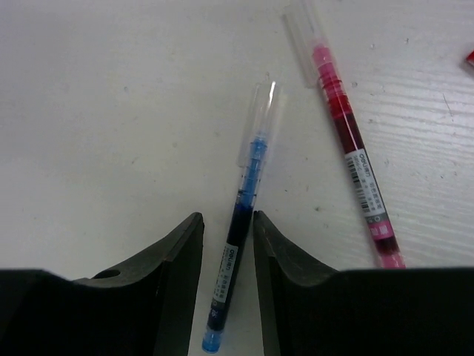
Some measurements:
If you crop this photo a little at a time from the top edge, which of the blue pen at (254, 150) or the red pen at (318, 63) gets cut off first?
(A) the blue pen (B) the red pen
B
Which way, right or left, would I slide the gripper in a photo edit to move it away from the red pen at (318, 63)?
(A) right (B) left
B
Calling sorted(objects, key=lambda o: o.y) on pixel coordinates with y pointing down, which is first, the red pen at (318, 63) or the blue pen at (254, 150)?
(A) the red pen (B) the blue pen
A
